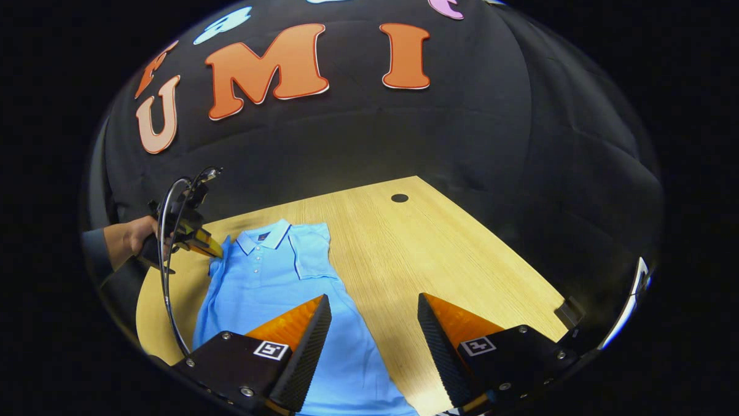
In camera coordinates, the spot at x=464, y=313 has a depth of 9.8 cm.
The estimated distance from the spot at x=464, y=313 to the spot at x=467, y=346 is 4.2 cm.
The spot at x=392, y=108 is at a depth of 50.1 cm.
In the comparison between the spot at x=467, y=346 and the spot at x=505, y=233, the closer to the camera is the spot at x=467, y=346.
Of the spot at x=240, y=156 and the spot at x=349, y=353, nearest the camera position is the spot at x=349, y=353.
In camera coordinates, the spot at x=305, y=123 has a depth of 46.9 cm.
